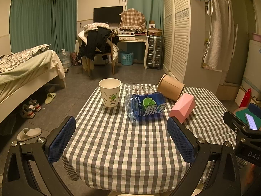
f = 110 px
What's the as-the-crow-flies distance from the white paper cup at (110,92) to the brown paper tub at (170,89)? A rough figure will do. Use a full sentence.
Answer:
The white paper cup at (110,92) and the brown paper tub at (170,89) sit about 21 cm from each other.
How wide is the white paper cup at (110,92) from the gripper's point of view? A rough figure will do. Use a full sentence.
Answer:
The breadth of the white paper cup at (110,92) is about 6 cm.
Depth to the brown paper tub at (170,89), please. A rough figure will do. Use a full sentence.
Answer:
The brown paper tub at (170,89) appears at a camera distance of 36 cm.
